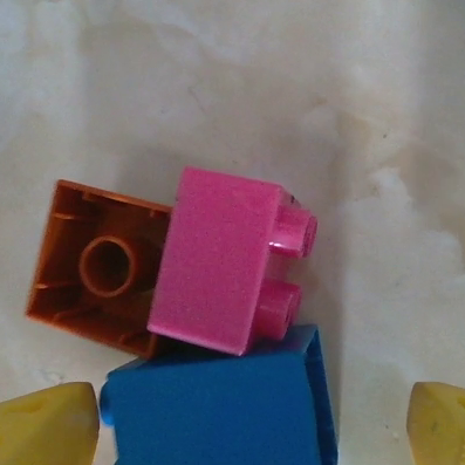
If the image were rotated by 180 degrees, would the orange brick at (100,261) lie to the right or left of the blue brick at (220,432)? right
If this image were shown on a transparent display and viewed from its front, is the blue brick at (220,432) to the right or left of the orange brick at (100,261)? right
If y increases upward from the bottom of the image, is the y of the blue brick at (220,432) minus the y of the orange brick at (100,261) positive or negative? negative
